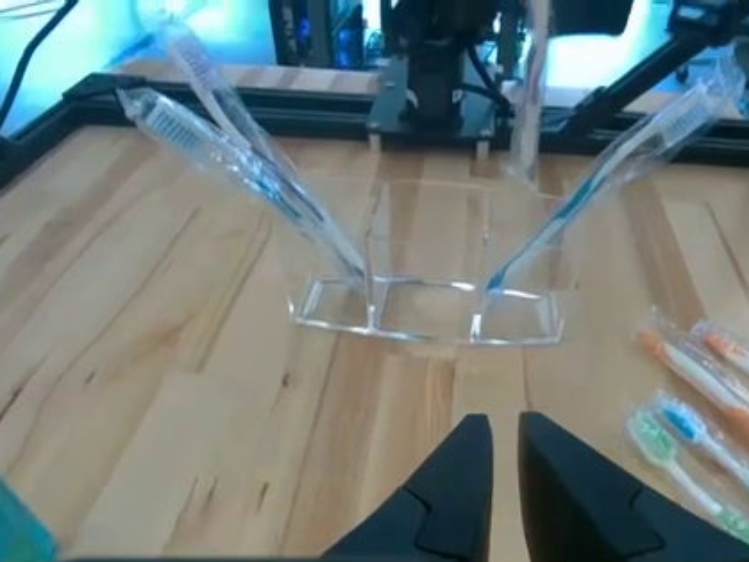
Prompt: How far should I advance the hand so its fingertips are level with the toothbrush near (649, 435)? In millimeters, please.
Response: Around 193 mm to go.

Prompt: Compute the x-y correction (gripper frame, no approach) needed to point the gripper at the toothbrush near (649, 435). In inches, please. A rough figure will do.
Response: The gripper should go 4 in to the right and 5 in down.

